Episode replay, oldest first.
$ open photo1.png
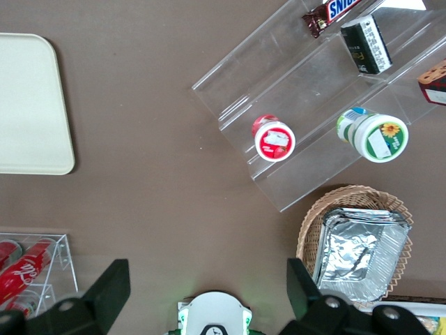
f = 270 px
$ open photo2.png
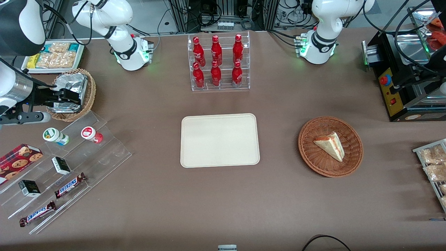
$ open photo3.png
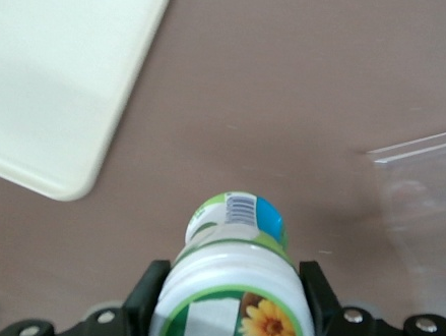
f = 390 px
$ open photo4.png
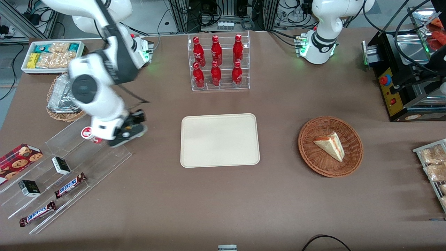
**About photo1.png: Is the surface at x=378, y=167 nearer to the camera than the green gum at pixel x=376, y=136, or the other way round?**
The green gum at pixel x=376, y=136

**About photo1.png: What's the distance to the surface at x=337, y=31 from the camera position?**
About 39.9 cm

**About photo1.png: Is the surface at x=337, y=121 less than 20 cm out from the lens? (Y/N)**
N

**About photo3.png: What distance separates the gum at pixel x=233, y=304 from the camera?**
About 12.7 cm

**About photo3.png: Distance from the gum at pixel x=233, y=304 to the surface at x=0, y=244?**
About 41.4 cm

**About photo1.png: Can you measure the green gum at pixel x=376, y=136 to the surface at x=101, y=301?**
About 30.8 cm

